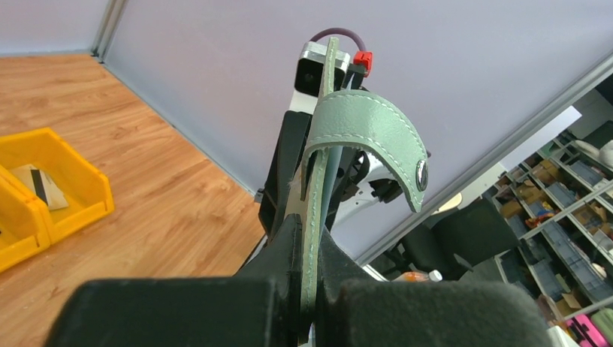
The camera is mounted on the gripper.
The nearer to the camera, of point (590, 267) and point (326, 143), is point (326, 143).
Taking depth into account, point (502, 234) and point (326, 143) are nine feet apart.
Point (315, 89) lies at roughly one foot from the camera.
